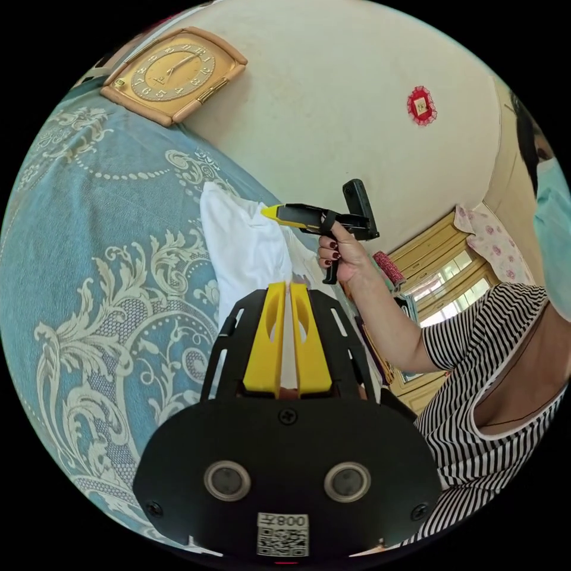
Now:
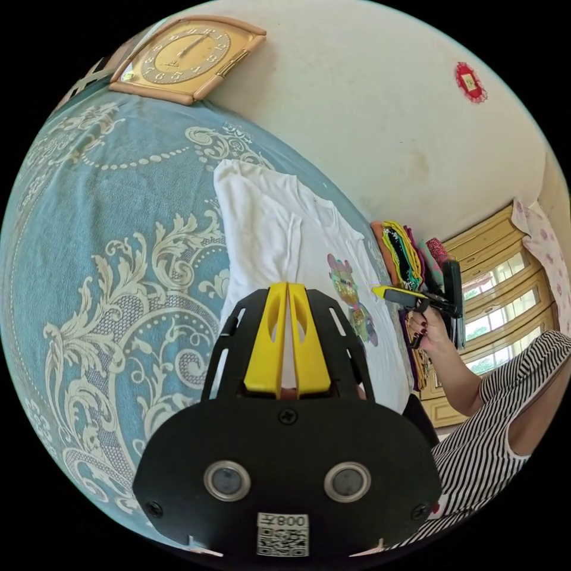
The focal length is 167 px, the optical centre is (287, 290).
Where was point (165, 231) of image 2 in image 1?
[159, 244]
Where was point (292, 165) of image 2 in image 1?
[254, 192]
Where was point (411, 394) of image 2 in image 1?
[382, 388]
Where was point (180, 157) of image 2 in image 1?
[164, 178]
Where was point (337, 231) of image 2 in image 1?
[294, 250]
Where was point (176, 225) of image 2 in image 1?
[168, 240]
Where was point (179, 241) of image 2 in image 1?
[172, 254]
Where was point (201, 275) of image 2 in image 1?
[194, 284]
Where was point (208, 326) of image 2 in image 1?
[206, 327]
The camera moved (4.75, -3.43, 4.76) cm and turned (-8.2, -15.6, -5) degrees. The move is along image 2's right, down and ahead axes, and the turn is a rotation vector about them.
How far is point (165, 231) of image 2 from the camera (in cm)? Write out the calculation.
Match in image 1: (159, 244)
Lens distortion: too large to triangulate
Depth ≈ 19.6 cm
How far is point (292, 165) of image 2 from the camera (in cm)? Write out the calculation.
Match in image 1: (254, 192)
Lens distortion: too large to triangulate
Depth ≈ 58.5 cm
